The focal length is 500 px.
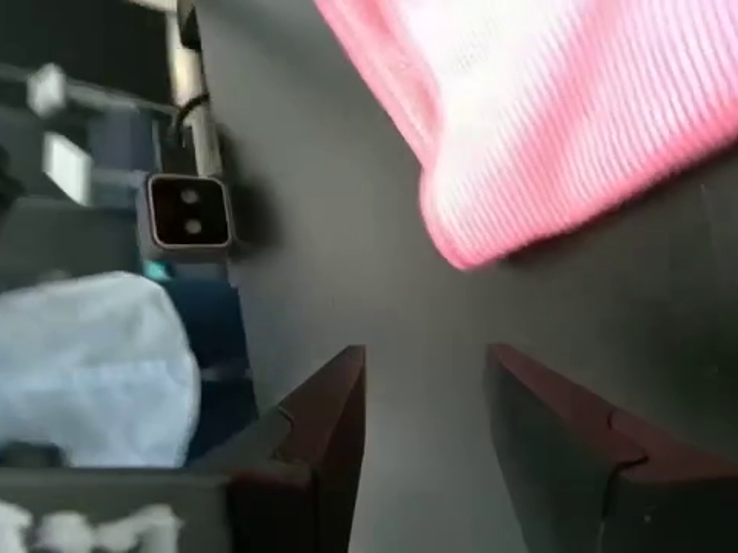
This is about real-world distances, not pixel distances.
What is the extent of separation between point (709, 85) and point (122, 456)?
69.5cm

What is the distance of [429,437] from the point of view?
0.19m

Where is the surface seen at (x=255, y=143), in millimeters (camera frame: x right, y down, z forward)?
(-63, -74, 278)

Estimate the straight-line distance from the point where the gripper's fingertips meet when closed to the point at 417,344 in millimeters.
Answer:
81

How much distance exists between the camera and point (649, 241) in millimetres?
127

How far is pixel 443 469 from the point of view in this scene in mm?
180

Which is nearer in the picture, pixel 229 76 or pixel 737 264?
pixel 737 264

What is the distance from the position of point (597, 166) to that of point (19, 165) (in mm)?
1658

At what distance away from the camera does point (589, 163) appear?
0.13m

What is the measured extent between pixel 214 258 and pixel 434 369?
0.16m

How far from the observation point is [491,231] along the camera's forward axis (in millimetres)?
144

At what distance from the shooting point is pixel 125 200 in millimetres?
1274

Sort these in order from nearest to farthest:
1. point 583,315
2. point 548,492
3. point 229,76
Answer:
point 548,492 < point 583,315 < point 229,76

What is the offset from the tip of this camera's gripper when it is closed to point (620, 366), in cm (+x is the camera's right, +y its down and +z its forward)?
(5.6, 0.5, 2.4)

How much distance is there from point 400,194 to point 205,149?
0.17 meters

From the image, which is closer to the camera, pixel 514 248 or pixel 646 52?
pixel 646 52

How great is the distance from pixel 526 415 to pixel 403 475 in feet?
0.42

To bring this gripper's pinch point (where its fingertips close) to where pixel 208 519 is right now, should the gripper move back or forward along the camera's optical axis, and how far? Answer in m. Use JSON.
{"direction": "back", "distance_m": 0.074}

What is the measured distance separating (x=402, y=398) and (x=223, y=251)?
0.15m

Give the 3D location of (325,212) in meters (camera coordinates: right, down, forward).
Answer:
(-0.020, -0.029, 0.232)

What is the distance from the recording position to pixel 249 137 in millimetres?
283

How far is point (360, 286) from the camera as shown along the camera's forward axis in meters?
0.21

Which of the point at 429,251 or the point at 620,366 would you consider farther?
the point at 429,251

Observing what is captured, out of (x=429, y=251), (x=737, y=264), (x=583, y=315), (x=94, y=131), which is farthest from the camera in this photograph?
(x=94, y=131)

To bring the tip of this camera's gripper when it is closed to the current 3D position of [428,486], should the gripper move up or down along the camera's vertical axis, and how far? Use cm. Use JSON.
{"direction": "down", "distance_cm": 6.0}

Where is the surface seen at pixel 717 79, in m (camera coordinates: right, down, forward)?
(0.074, -0.042, 0.103)

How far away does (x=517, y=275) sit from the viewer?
0.16 m
